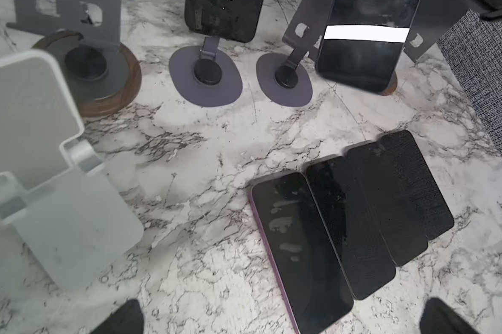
(1) If someone crossed the dark phone near (344, 205) over to the gripper's opposite side, would it move left or right as seen by the camera?
A) right
B) left
Solution: B)
(2) To put the dark phone near (344, 205) dead centre, is aiming the camera a bit more to the left the correct fix?
A) yes
B) no
Solution: B)
(3) After mirroring the image top-to-bottom, which would appear higher, the purple-edged phone near (313, 285) or the dark phone near (344, 205)?
A) the purple-edged phone
B) the dark phone
Solution: A)
